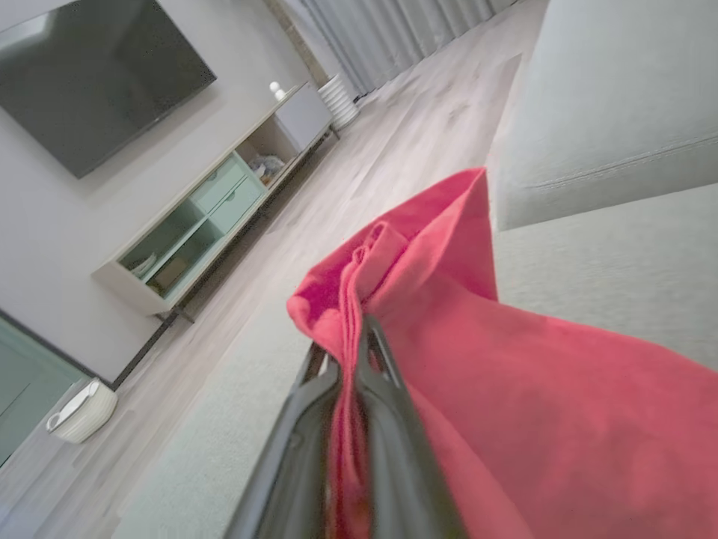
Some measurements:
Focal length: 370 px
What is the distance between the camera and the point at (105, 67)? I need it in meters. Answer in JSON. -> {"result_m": 2.054}
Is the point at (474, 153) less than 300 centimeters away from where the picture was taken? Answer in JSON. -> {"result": true}
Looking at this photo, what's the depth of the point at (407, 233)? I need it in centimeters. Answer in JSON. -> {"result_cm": 13.8}
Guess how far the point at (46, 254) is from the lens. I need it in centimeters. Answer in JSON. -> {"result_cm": 178.0}
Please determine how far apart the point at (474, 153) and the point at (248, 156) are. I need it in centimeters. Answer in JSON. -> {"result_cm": 184.6}
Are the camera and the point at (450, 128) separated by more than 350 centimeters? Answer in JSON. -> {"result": false}
